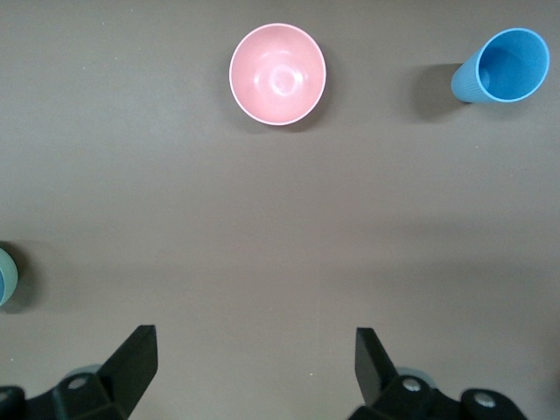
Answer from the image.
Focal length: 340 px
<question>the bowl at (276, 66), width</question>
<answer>About 135mm</answer>
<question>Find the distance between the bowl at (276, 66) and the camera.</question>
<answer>About 506mm</answer>
